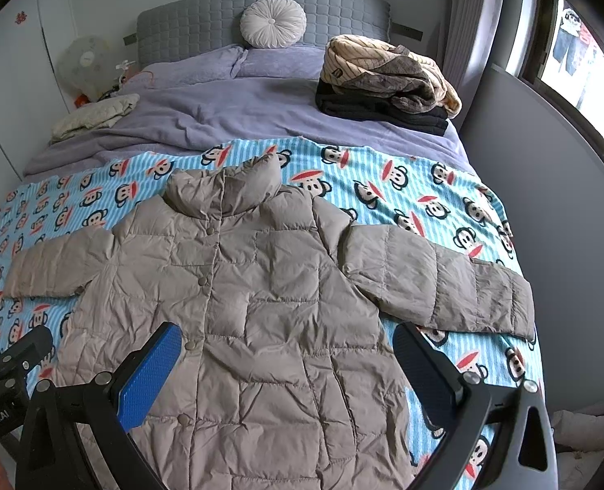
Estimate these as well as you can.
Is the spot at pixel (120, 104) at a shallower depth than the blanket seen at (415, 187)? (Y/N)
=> N
